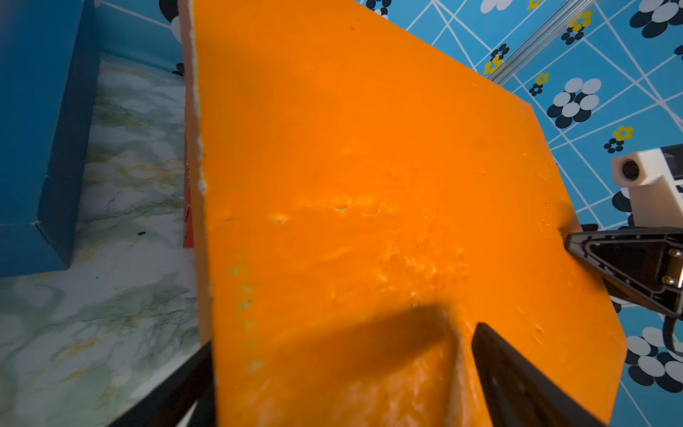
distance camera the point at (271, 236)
2.9 inches.
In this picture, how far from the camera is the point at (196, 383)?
2.8 inches.
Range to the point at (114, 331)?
10.4 inches.
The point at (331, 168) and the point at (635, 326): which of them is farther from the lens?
The point at (635, 326).
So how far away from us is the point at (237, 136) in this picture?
3.0 inches.
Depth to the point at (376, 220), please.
3.9 inches.
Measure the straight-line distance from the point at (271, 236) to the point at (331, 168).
1.3 inches.
